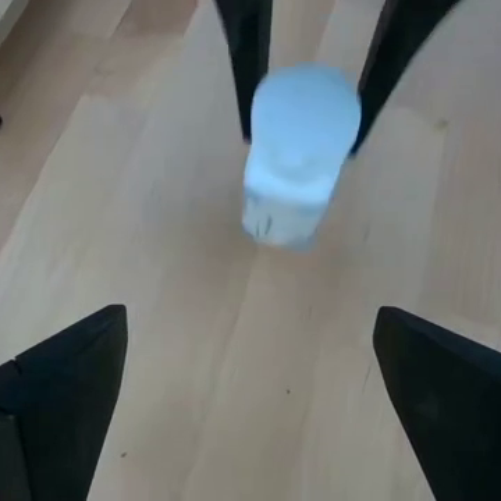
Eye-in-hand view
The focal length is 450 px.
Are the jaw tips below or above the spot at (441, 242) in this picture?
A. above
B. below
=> B. below
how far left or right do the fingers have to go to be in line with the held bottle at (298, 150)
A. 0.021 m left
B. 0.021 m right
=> B. 0.021 m right
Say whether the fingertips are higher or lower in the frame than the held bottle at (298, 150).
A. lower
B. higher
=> A. lower
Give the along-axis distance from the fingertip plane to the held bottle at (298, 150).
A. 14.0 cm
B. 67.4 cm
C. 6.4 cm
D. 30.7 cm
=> C. 6.4 cm
